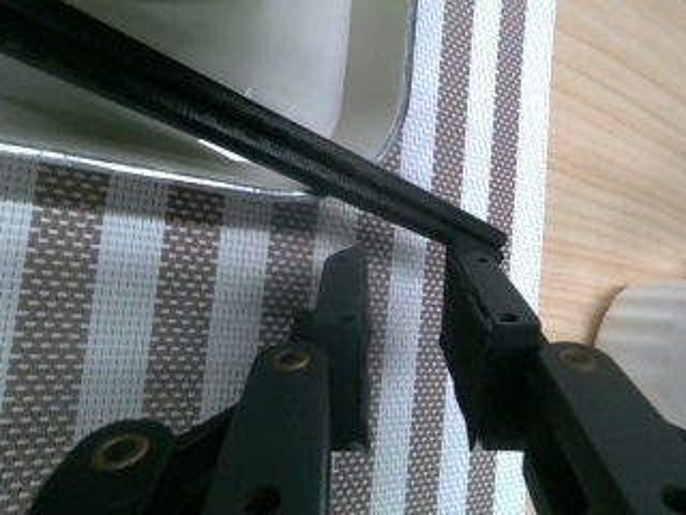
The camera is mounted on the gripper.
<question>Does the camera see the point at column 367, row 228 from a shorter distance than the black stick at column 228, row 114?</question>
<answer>No.</answer>
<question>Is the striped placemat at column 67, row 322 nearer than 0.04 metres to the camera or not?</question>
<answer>No.</answer>
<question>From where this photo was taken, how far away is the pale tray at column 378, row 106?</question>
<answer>Looks like 0.107 metres.</answer>
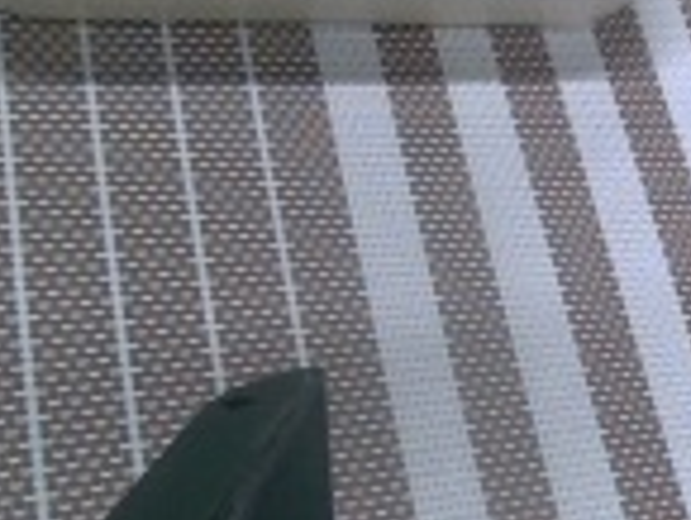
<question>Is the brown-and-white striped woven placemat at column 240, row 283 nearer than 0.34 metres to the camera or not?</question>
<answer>Yes.</answer>
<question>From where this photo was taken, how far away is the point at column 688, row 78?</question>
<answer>Looks like 0.206 metres.</answer>
